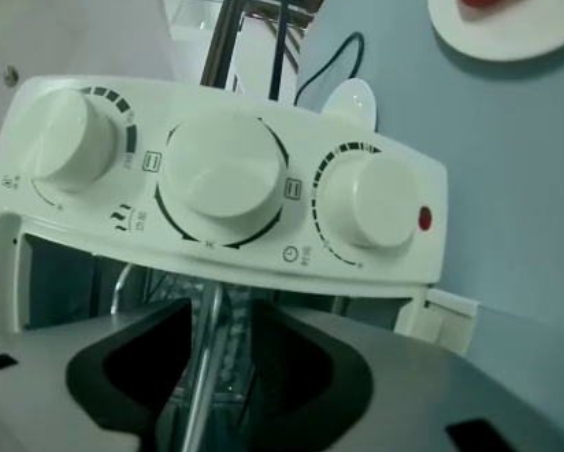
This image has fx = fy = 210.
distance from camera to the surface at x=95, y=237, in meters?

0.066 m.

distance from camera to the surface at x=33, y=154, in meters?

0.041 m.

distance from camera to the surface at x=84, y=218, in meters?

0.066 m.

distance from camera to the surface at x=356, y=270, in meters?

0.092 m.

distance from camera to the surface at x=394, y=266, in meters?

0.098 m.

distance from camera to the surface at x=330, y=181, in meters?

0.084 m.

